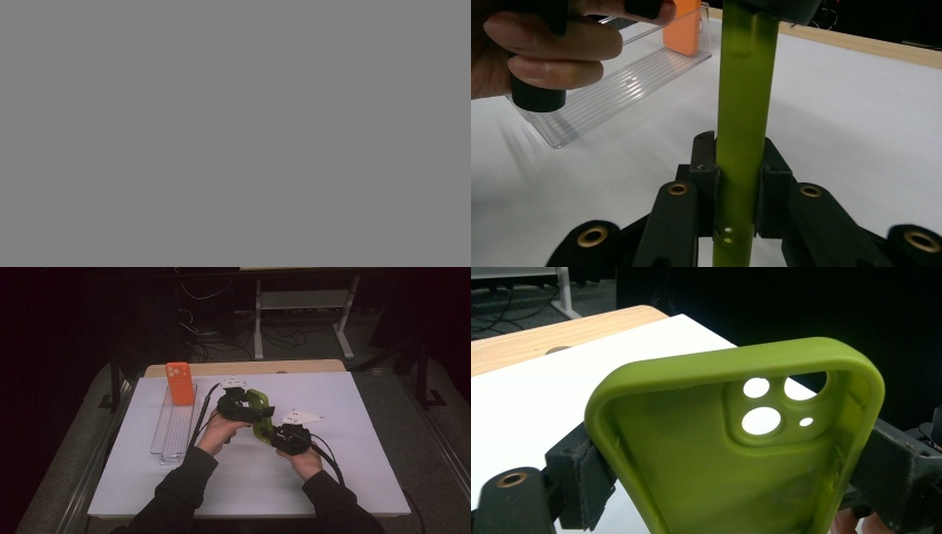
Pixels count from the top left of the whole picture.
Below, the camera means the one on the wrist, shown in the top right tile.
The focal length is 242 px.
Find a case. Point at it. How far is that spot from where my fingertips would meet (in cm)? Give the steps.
Where the fingertips would meet: pixel (725, 147), depth ≈ 11.2 cm
Case: pixel (742, 111), depth ≈ 7.2 cm
Ahead = object depth - fingertip depth = 7.2 - 11.2 = -4.0 cm
Right of the fingertips ≈ 0.2 cm
Down from the fingertips ≈ -1.3 cm
Distance = √(ahead² + right² + down²) = √((-4.0)² + 0.2² + (-1.3)²) = 4.2 cm
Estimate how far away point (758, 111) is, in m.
0.072
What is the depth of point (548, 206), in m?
0.209
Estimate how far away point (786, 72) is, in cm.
31.4
